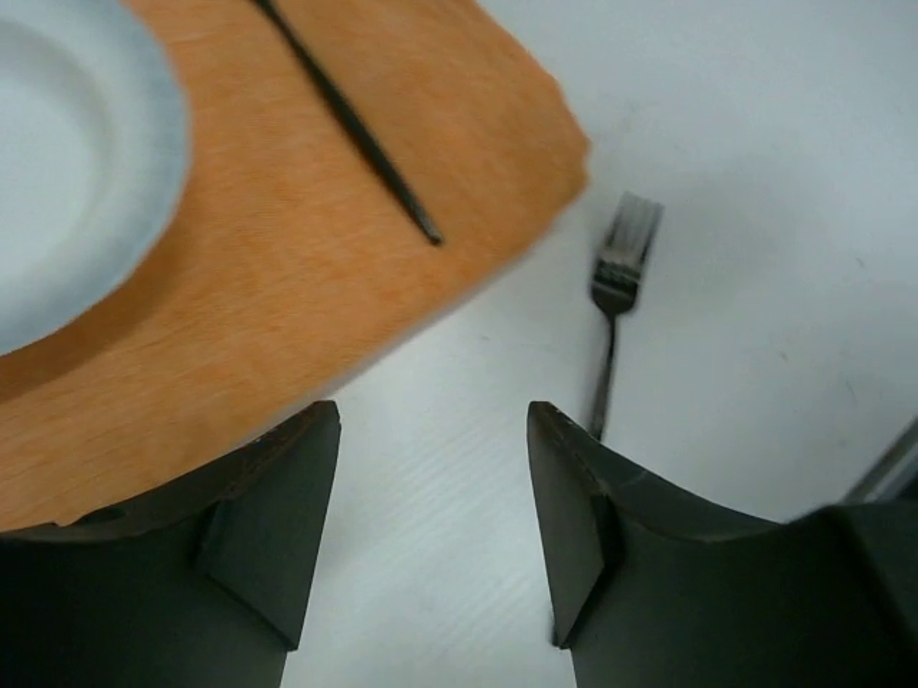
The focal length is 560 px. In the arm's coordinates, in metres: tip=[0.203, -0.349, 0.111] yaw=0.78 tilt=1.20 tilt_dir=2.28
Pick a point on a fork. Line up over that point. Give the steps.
Fork: at (623, 254)
Going straight down, the gripper lands at: (408, 457)
Offset right in the image: about 0.103 m
Offset up in the image: about 0.100 m
Image right, in the arm's axes = (cos(yaw), sin(yaw)) = (cos(0.78), sin(0.78)) = (0.711, 0.703)
Image up, in the arm's axes = (-sin(yaw), cos(yaw)) = (-0.703, 0.711)
Move = offset right * image right + offset up * image up = 0.103 * (0.711, 0.703) + 0.100 * (-0.703, 0.711) = (0.003, 0.144) m
Goal = tip + move = (0.203, -0.349) + (0.003, 0.144) = (0.206, -0.205) m
Length of the move = sqrt(0.003^2 + 0.144^2) = 0.144 m
Lined up already (within 0.02 m)? 0.144 >= 0.02, so no
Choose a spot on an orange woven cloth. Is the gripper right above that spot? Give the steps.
Orange woven cloth: at (289, 268)
Going straight down, the gripper lands at: (408, 457)
Offset right in the image: about -0.055 m
Offset up in the image: about 0.075 m
Image right, in the arm's axes = (cos(yaw), sin(yaw)) = (cos(0.78), sin(0.78)) = (0.711, 0.703)
Image up, in the arm's axes = (-sin(yaw), cos(yaw)) = (-0.703, 0.711)
Move = offset right * image right + offset up * image up = -0.055 * (0.711, 0.703) + 0.075 * (-0.703, 0.711) = (-0.092, 0.015) m
Goal = tip + move = (0.203, -0.349) + (-0.092, 0.015) = (0.111, -0.334) m
Length of the move = sqrt((-0.092)^2 + 0.015^2) = 0.093 m
Lined up (within 0.02 m)? 0.093 >= 0.02, so no
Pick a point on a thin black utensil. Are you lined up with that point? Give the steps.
Thin black utensil: at (346, 113)
Going straight down, the gripper lands at: (408, 457)
Offset right in the image: about -0.035 m
Offset up in the image: about 0.148 m
Image right, in the arm's axes = (cos(yaw), sin(yaw)) = (cos(0.78), sin(0.78)) = (0.711, 0.703)
Image up, in the arm's axes = (-sin(yaw), cos(yaw)) = (-0.703, 0.711)
Move = offset right * image right + offset up * image up = -0.035 * (0.711, 0.703) + 0.148 * (-0.703, 0.711) = (-0.129, 0.081) m
Goal = tip + move = (0.203, -0.349) + (-0.129, 0.081) = (0.074, -0.268) m
Length of the move = sqrt((-0.129)^2 + 0.081^2) = 0.152 m
Lined up (within 0.02 m)? 0.152 >= 0.02, so no
